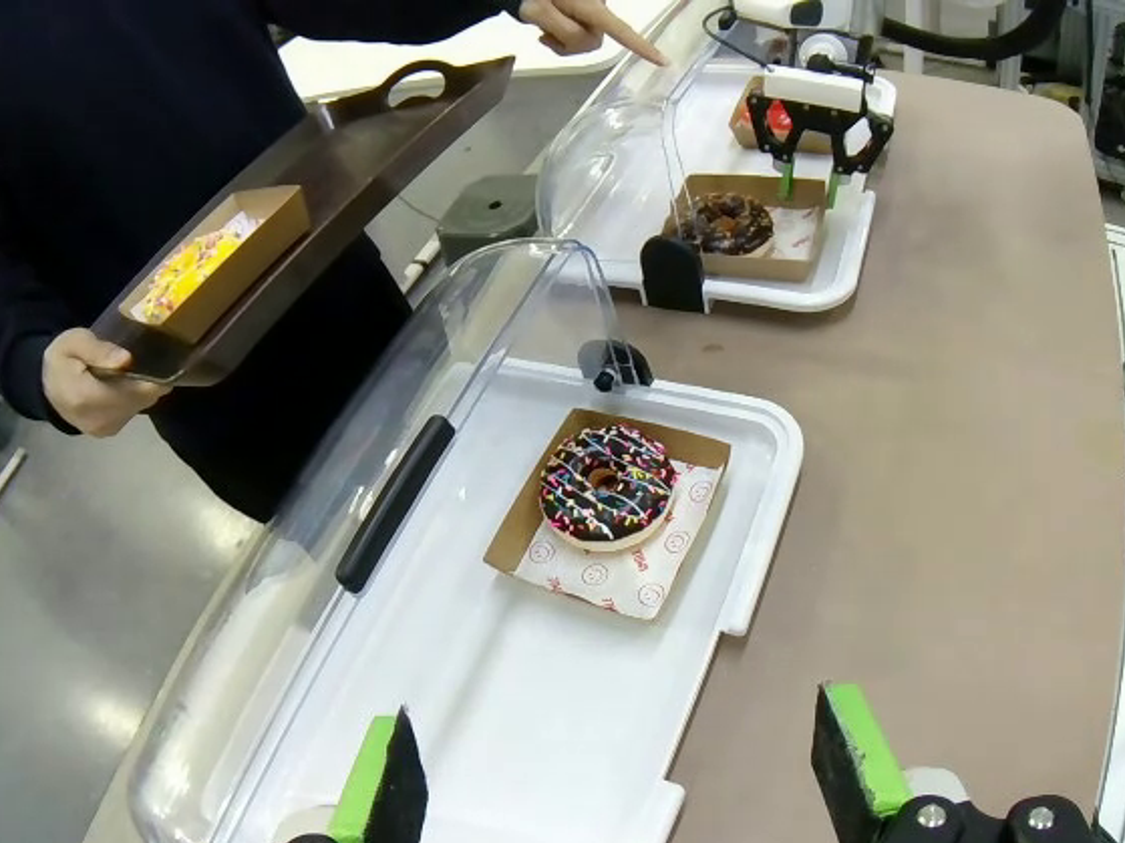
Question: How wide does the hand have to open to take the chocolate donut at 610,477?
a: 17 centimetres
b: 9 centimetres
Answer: b

